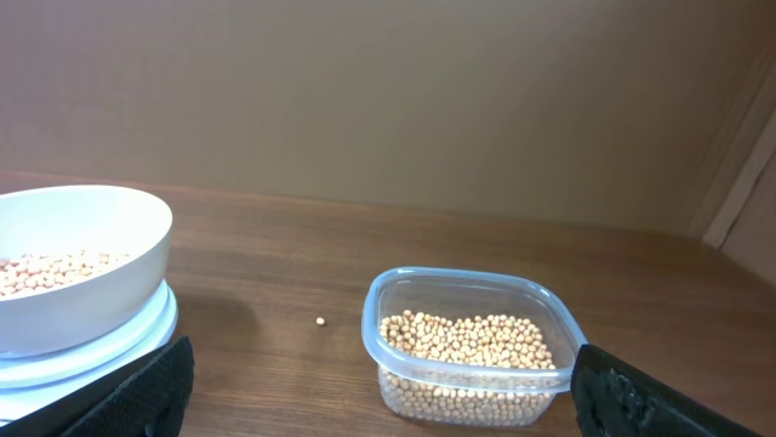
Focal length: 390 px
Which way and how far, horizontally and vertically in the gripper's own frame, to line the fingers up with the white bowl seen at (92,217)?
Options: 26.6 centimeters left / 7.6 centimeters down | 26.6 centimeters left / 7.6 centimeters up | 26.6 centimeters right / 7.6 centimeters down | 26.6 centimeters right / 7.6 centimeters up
26.6 centimeters left / 7.6 centimeters down
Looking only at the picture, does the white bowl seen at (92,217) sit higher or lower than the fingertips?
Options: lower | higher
higher
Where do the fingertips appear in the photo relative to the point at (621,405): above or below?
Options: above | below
above
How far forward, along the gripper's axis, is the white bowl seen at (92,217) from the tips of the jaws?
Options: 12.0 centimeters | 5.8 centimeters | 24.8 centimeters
24.8 centimeters
